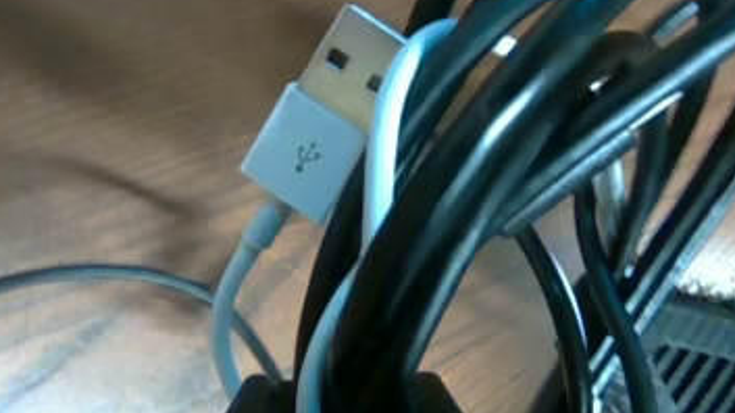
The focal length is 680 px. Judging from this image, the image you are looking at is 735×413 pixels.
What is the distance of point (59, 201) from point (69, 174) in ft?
0.037

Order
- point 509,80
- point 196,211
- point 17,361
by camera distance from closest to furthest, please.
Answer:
point 509,80, point 17,361, point 196,211

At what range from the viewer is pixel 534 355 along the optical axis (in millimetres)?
386

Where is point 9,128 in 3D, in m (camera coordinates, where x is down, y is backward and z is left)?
(-0.030, -0.254, 0.138)

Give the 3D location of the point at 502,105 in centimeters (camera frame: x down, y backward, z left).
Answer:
(-1.3, -9.0, -1.8)

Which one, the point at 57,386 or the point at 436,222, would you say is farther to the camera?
the point at 57,386

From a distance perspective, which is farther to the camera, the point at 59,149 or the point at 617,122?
the point at 59,149

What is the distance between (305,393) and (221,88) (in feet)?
0.748

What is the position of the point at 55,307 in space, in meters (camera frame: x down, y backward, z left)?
(0.039, -0.261, 0.122)

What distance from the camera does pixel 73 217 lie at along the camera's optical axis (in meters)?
0.265

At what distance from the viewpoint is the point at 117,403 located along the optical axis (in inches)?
10.68

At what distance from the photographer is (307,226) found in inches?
12.43

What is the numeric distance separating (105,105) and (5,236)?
0.210 ft

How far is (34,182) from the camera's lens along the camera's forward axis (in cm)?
25.8

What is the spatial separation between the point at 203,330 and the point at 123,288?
0.126 ft

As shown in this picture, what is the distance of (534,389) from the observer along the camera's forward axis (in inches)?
15.15

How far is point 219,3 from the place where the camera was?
0.983 feet

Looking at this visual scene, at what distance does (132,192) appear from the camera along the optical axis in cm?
27.7

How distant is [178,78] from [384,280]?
22.5 centimetres

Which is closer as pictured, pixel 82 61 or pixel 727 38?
pixel 727 38

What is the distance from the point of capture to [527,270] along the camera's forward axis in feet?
1.265

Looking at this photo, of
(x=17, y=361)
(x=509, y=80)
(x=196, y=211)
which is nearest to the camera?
(x=509, y=80)

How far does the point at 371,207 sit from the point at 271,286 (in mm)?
220
